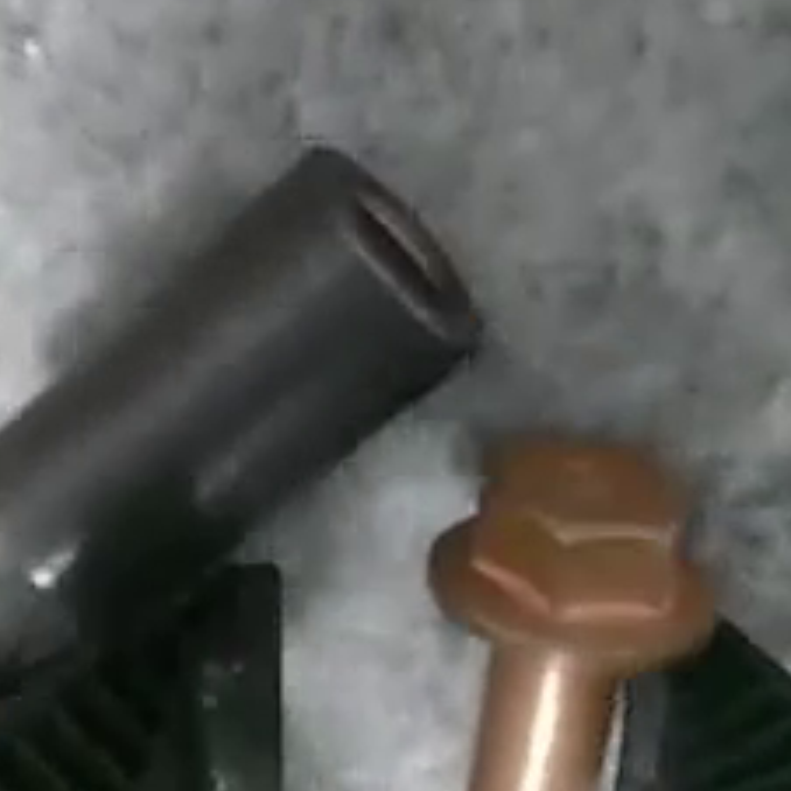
1. Find the real distance, not the image one, between the copper bolt at (530, 789) and the black sleeve at (236, 369). Answer in inches.
1.5in
2. What width must the gripper clear to close on the black sleeve? Answer in inches.
0.7in
3. Whats the length of the black sleeve
Answer in inches.
1.5in
